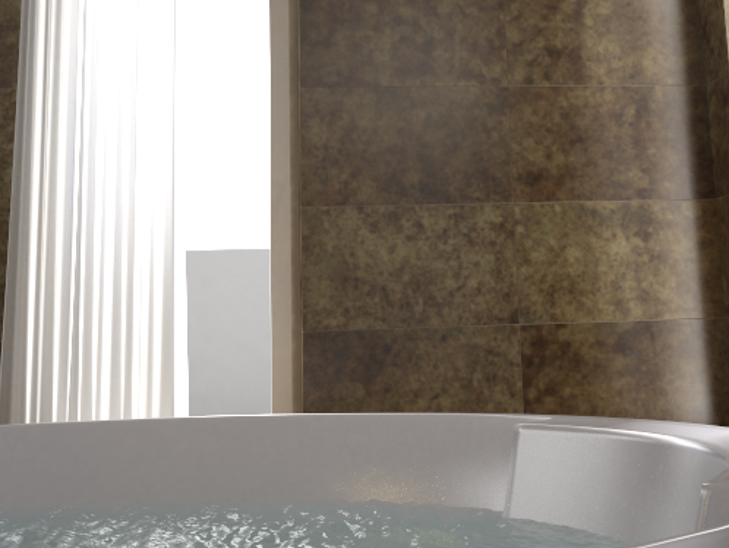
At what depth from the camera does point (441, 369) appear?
148 inches

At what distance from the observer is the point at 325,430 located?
7.48 feet

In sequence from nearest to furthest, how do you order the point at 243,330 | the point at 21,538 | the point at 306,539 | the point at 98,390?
the point at 306,539
the point at 21,538
the point at 98,390
the point at 243,330

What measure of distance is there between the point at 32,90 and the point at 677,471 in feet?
8.41

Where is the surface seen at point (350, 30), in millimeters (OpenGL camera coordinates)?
(-44, 737, -3788)

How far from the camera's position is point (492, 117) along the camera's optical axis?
12.5 ft

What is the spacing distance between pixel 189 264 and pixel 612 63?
9.74ft

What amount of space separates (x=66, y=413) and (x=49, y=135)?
77 centimetres

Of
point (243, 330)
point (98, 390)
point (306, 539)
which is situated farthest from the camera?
point (243, 330)

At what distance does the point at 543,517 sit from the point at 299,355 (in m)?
2.04

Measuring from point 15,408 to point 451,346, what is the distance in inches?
47.9

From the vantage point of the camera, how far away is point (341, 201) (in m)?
3.76

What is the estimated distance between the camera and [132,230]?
12.0ft

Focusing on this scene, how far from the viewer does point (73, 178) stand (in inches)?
144

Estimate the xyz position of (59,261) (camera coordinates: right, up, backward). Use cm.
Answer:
(-86, 4, -367)

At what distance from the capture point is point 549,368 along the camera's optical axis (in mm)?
3796

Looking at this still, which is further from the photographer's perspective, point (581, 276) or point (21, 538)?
point (581, 276)

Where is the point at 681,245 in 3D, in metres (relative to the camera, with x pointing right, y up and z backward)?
(0.96, 0.09, -3.85)

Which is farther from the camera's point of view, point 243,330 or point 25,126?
point 243,330

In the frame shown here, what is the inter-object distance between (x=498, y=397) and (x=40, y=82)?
1.61 meters

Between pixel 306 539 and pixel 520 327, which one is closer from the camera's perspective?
pixel 306 539

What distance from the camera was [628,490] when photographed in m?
1.72

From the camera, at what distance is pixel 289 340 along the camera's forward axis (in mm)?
3833
